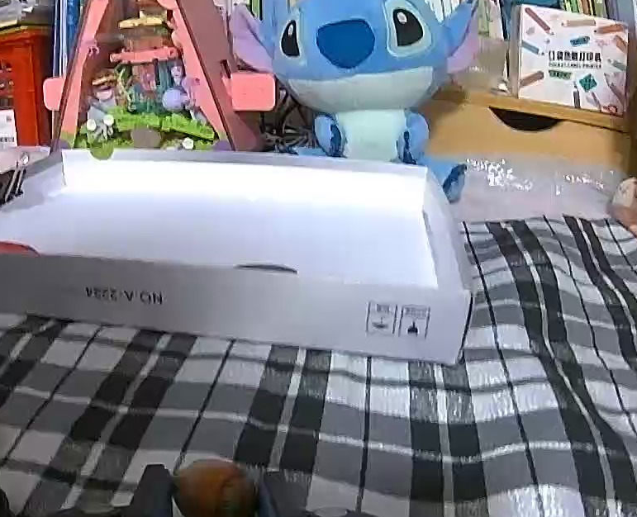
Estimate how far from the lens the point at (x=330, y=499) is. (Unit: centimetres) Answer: 18.5cm
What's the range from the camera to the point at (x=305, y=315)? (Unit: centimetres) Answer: 26.1cm
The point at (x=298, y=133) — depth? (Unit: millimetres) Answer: 623mm
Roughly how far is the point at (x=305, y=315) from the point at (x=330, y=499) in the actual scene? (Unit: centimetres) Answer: 9.2cm
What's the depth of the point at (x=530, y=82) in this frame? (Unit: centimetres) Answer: 57.5cm
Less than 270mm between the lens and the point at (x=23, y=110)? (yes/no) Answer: no
